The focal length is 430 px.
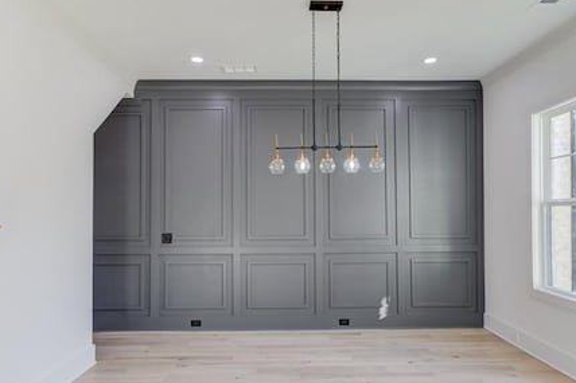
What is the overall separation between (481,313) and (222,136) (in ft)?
11.8

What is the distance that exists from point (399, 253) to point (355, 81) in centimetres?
204

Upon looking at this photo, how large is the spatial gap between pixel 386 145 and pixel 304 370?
2.67m

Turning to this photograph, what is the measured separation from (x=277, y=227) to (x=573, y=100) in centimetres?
304

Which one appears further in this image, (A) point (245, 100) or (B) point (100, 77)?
(A) point (245, 100)

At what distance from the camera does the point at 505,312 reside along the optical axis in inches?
176

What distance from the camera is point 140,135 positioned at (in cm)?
490

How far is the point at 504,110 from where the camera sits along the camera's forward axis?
4.53 m

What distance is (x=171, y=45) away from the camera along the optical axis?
378 cm

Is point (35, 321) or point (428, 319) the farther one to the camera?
point (428, 319)

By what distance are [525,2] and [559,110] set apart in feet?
3.92

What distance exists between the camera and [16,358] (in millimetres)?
2771

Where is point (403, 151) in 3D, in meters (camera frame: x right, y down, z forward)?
(1.33, -0.46, 5.00)

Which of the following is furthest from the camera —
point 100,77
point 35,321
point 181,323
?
point 181,323

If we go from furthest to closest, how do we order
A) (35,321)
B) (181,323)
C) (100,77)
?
(181,323) → (100,77) → (35,321)

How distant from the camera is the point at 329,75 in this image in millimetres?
4759

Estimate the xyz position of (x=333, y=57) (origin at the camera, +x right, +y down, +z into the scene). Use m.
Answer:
(0.43, -1.28, 4.13)

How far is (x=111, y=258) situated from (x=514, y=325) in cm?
435

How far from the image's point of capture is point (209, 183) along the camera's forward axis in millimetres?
4903

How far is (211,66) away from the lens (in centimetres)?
439

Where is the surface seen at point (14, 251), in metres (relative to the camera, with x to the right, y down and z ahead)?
(-1.77, 0.39, 2.78)

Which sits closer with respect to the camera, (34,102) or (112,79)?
(34,102)

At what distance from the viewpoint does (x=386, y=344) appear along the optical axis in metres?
4.31
